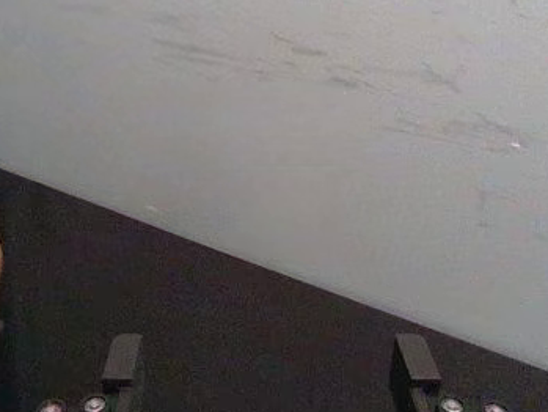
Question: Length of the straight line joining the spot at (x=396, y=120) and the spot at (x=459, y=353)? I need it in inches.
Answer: 6.6 in

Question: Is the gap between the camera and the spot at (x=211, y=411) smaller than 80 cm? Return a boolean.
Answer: true

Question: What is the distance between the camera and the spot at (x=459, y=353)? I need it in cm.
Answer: 44.6 cm

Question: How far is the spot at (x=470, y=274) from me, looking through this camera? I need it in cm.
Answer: 45.1 cm

